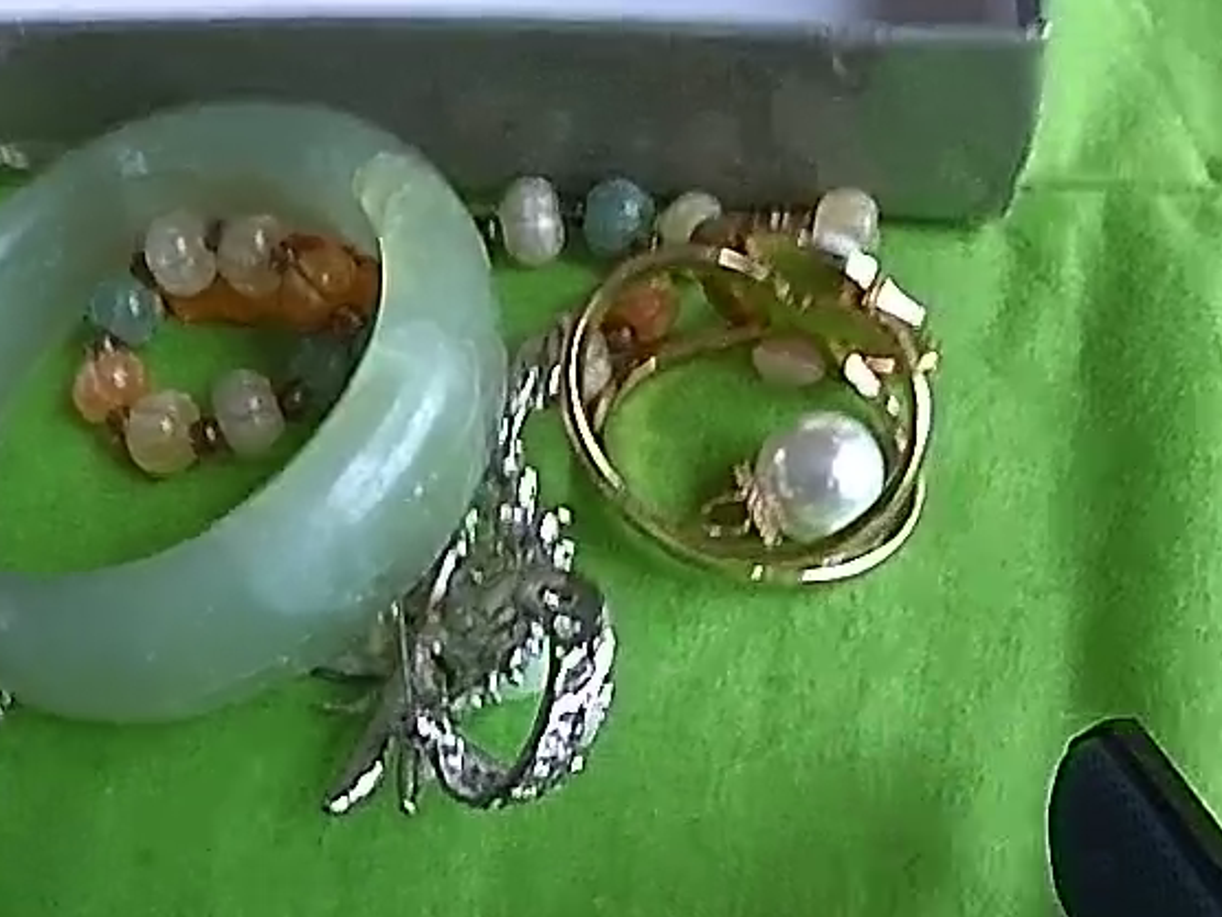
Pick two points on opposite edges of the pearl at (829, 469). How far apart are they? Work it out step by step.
Physical span ≈ 1.4 cm
Endpoints: (764, 507), (878, 442)
Apparent span = sqrt((878 - 764)^2 + (507 - 442)^2) = 131 px
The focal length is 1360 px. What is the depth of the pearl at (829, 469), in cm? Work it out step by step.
Depth = focal length * physical span / apparent span = 1360 * 1.4 / 131 = 14.5 cm
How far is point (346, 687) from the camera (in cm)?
14.5
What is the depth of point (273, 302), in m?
0.167
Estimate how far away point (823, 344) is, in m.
0.154
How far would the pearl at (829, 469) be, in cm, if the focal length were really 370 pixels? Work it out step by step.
Depth = focal length * physical span / apparent span = 370 * 1.4 / 131 = 4.0 cm
